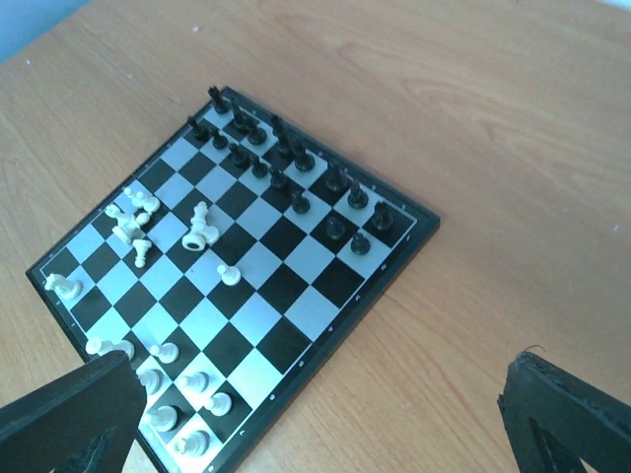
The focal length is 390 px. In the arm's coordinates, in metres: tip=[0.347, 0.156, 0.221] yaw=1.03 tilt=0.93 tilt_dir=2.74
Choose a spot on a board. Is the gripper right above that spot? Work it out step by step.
Board: pixel (261, 334)
Where the gripper would land: (372, 412)
Error right in the picture: about -0.082 m
Error up in the picture: about 0.055 m
Picture right, in the arm's axes = (cos(yaw), sin(yaw)) = (cos(1.03), sin(1.03)) = (0.515, 0.857)
Picture up, in the arm's axes = (-sin(yaw), cos(yaw)) = (-0.857, 0.515)
Move = error right * picture right + error up * picture up = -0.082 * (0.515, 0.857) + 0.055 * (-0.857, 0.515) = (-0.089, -0.042) m
Goal = tip + move = (0.347, 0.156) + (-0.089, -0.042) = (0.258, 0.114) m
Distance to move = sqrt((-0.089)^2 + (-0.042)^2) = 0.098 m
Lined up (within 0.02 m)? 0.098 >= 0.02, so no
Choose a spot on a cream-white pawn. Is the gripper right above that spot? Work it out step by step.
Cream-white pawn: pixel (231, 275)
Where the gripper would land: (372, 412)
Error right in the picture: about -0.110 m
Error up in the picture: about 0.101 m
Picture right, in the arm's axes = (cos(yaw), sin(yaw)) = (cos(1.03), sin(1.03)) = (0.515, 0.857)
Picture up, in the arm's axes = (-sin(yaw), cos(yaw)) = (-0.857, 0.515)
Move = error right * picture right + error up * picture up = -0.110 * (0.515, 0.857) + 0.101 * (-0.857, 0.515) = (-0.143, -0.042) m
Goal = tip + move = (0.347, 0.156) + (-0.143, -0.042) = (0.204, 0.114) m
Distance to move = sqrt((-0.143)^2 + (-0.042)^2) = 0.149 m
Lined up (within 0.02 m)? 0.149 >= 0.02, so no
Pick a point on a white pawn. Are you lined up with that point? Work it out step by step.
White pawn: pixel (66, 288)
Where the gripper would land: (372, 412)
Error right in the picture: about -0.264 m
Error up in the picture: about 0.097 m
Picture right, in the arm's axes = (cos(yaw), sin(yaw)) = (cos(1.03), sin(1.03)) = (0.515, 0.857)
Picture up, in the arm's axes = (-sin(yaw), cos(yaw)) = (-0.857, 0.515)
Move = error right * picture right + error up * picture up = -0.264 * (0.515, 0.857) + 0.097 * (-0.857, 0.515) = (-0.219, -0.176) m
Goal = tip + move = (0.347, 0.156) + (-0.219, -0.176) = (0.128, -0.020) m
Distance to move = sqrt((-0.219)^2 + (-0.176)^2) = 0.281 m
Lined up (within 0.02 m)? 0.281 >= 0.02, so no
